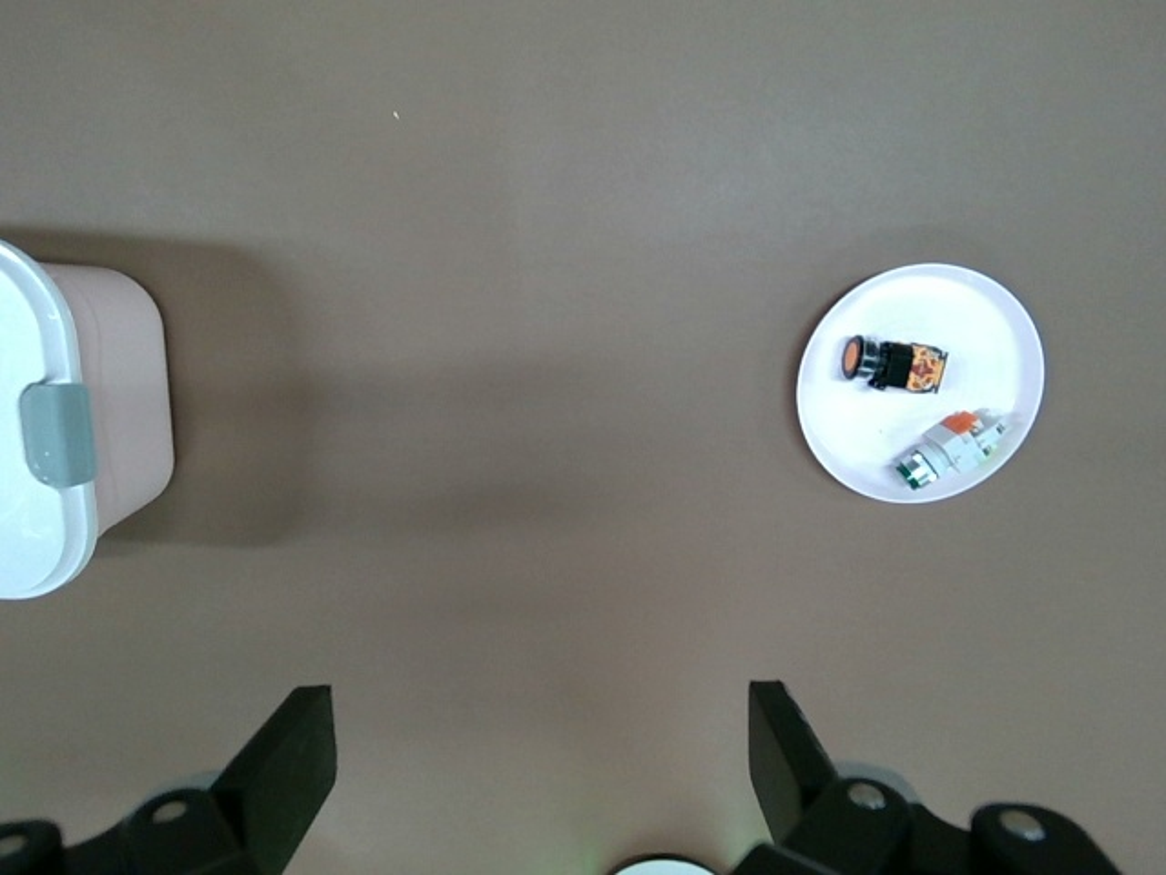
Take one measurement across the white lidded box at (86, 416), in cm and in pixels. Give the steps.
Physical size ≈ 20.9 cm
Endpoints: (86, 267), (86, 564)
Size in pixels = 564 - 267 = 297 px
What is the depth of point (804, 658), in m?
0.613
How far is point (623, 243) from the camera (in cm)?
53.7
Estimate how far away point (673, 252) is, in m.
0.537
